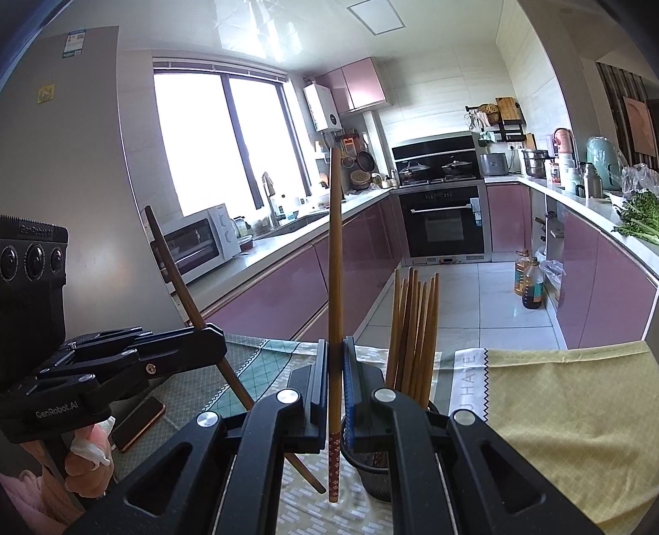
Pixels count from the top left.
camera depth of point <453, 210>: 205.6 centimeters
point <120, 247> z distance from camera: 43.4 centimeters
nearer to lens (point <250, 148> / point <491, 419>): point <491, 419>
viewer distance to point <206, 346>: 10.7 centimeters
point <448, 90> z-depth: 198.5 centimeters
